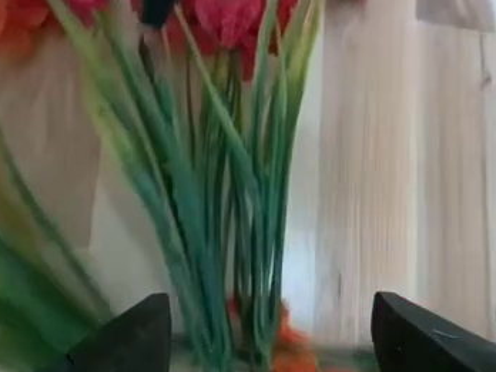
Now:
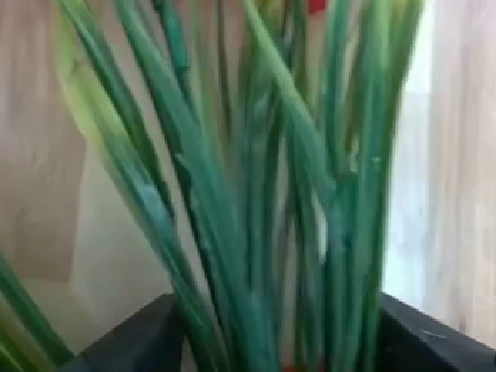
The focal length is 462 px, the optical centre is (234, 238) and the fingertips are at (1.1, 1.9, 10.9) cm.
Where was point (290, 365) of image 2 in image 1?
[232, 292]
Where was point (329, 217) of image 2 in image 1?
[255, 202]
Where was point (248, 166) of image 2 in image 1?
[206, 171]
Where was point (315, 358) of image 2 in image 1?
[247, 293]
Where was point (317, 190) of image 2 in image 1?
[247, 186]
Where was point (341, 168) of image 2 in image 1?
[260, 173]
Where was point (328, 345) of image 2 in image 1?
[254, 285]
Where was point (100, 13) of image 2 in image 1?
[115, 78]
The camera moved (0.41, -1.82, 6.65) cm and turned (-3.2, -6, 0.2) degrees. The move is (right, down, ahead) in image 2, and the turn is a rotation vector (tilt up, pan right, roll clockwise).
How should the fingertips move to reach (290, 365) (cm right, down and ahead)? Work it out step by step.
Match in image 1: (232, 292)
Lens distortion: small
With the camera's turn undone = (232, 292) rotated by (3.2, 6, -0.2) degrees = (281, 266)
Parallax in y = 266 - 365 = -99 px
Pixels from centre = 266 - 238 = 28 px
Depth = (focal length * move down - pixels from centre * move ahead) / parallax = (462 * (-1.82) - 28 * 6.65) / (-99) = (-840.84 - 186.2) / (-99) = -1027.04 / (-99) = 10.4 cm
Right of the camera = (x - centre x) * depth / focal length = (290 - 234) * 10.4 / 462 = 1.3 cm
Down from the camera = (y - centre y) * depth / focal length = (365 - 238) * 10.4 / 462 = 2.9 cm
Offset = (right, down, depth) - fingertips = (1.3, 2.9, 10.4) - (1.1, 1.9, 10.9) = (0.2, 1.0, -0.5) cm
Between the fingers? yes
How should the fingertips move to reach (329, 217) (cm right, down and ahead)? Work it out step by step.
Match in image 1: (255, 202)
Lens distortion: small
With the camera's turn undone = (255, 202) rotated by (3.2, 6, -0.2) degrees = (304, 175)
Parallax in y = 175 - 217 = -42 px
Pixels from centre = 175 - 238 = -63 px
Depth = (focal length * move down - pixels from centre * move ahead) / parallax = (462 * (-1.82) - (-63) * 6.65) / (-42) = (-840.84 - (-418.95)) / (-42) = -421.89 / (-42) = 10.0 cm
Right of the camera = (x - centre x) * depth / focal length = (329 - 234) * 10.0 / 462 = 2.1 cm
Down from the camera = (y - centre y) * depth / focal length = (217 - 238) * 10.0 / 462 = -0.5 cm
Offset = (right, down, depth) - fingertips = (2.1, -0.5, 10.0) - (1.1, 1.9, 10.9) = (1.0, -2.4, -0.9) cm
Between the fingers? no
